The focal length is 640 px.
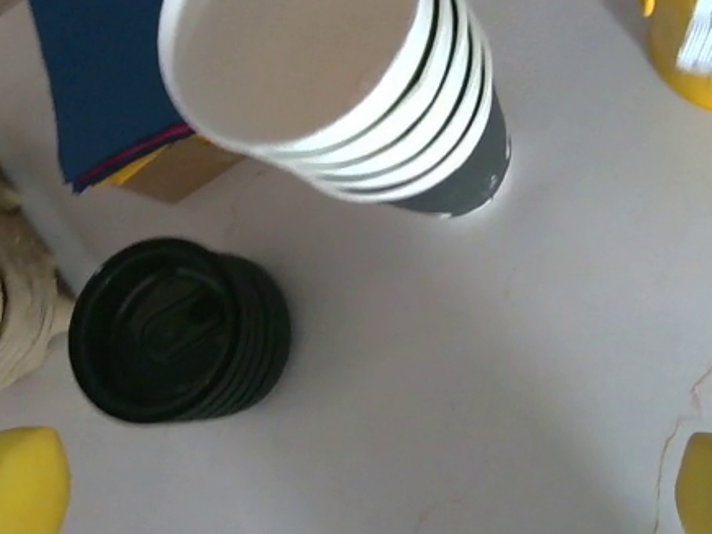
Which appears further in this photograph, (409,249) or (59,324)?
(59,324)

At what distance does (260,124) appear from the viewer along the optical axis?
0.188m

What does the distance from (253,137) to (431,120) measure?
56 mm

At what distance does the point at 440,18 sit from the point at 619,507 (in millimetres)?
228

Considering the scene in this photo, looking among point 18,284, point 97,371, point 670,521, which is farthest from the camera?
point 18,284

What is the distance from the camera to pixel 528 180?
321 millimetres

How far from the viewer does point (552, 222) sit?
0.314 m

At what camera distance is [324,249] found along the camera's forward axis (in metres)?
0.364

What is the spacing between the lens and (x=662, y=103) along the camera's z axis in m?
0.299

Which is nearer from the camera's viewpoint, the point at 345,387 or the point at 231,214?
the point at 345,387

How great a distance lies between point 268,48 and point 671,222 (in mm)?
201

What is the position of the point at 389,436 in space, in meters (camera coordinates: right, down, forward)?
(0.017, 0.087, 0.335)

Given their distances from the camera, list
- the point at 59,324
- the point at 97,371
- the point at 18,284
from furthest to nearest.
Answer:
the point at 59,324
the point at 18,284
the point at 97,371

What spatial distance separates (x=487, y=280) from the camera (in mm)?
324

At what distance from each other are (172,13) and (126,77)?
0.537 ft

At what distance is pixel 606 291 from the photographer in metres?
0.300

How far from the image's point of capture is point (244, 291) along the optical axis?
31.0 cm

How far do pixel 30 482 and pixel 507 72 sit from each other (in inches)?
11.96

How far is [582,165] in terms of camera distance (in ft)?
1.020

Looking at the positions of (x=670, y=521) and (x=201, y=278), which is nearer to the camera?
(x=670, y=521)

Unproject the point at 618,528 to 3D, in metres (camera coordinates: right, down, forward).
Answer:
(0.116, 0.116, 0.287)

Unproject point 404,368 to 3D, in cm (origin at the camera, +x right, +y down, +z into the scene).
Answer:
(2.5, 5.2, 33.7)

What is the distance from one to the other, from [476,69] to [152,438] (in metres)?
0.301
